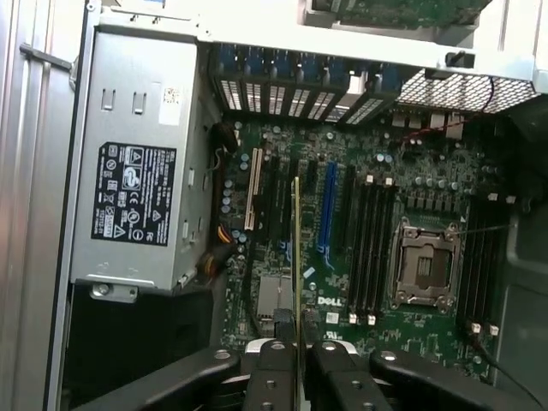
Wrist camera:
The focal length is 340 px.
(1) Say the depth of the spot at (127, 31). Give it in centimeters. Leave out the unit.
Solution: 21.5
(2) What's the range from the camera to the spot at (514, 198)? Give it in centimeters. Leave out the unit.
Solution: 35.7
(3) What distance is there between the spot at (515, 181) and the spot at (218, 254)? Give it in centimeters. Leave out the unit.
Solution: 33.7
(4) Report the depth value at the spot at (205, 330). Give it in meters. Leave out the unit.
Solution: 0.249
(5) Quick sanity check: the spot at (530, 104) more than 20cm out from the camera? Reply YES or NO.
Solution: YES
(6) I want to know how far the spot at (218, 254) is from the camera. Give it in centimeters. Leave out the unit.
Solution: 30.1
